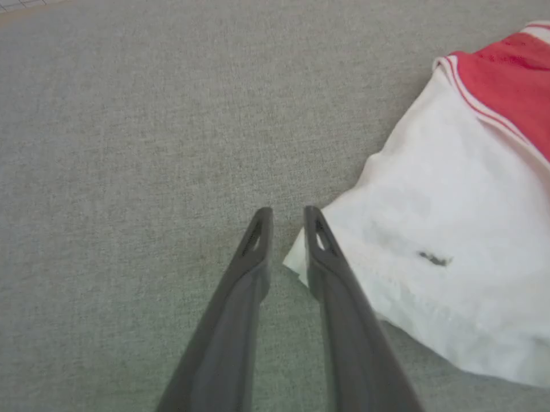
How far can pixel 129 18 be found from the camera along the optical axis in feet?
0.594

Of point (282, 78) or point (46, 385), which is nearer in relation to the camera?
point (46, 385)

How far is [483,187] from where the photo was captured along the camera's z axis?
0.391 ft

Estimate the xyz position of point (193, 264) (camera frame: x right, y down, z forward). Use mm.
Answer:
(-35, 25, 124)

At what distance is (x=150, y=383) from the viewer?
11.2 centimetres

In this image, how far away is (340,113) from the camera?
143 millimetres

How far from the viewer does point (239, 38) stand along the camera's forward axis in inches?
6.50

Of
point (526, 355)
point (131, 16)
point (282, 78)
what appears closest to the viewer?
point (526, 355)

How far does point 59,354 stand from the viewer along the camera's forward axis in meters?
0.118

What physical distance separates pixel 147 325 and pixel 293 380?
0.064 meters

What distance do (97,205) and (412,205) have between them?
146mm

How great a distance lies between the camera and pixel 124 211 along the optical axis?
0.134 metres

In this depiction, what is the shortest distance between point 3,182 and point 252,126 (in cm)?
13.8

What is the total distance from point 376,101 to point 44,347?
19.5 centimetres

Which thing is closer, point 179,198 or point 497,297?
point 497,297

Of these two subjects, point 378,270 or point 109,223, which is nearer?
point 378,270

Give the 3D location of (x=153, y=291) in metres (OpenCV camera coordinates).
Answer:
(-0.052, 0.037, 0.122)

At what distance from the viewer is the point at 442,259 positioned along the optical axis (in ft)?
0.358

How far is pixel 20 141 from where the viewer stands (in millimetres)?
154

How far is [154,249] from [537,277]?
0.160 meters

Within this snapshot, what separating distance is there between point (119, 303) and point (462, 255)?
0.145m

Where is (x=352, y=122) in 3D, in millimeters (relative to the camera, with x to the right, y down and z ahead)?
(40, -43, 141)

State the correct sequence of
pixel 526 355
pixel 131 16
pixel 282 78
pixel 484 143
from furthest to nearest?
pixel 131 16 > pixel 282 78 > pixel 484 143 > pixel 526 355
